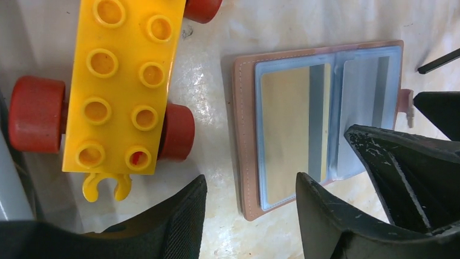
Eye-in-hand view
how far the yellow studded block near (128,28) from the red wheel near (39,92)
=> Close to 36 millimeters.
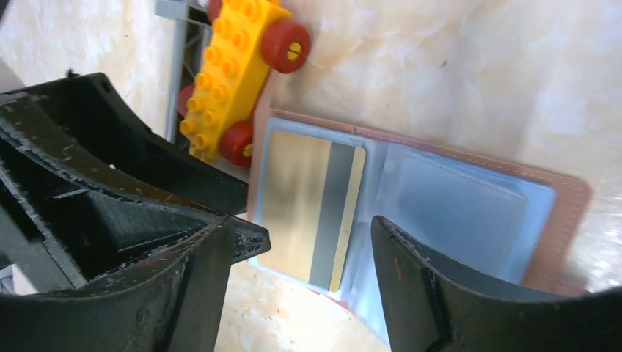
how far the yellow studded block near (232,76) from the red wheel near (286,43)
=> Close to 35 millimeters.
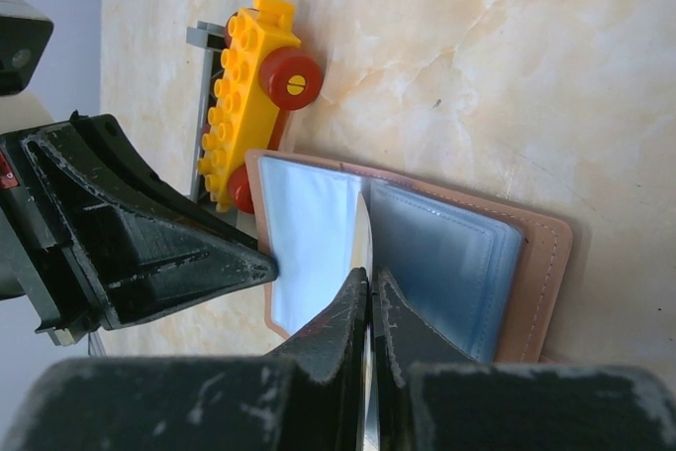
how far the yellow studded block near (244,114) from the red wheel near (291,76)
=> Close to 32 millimeters.
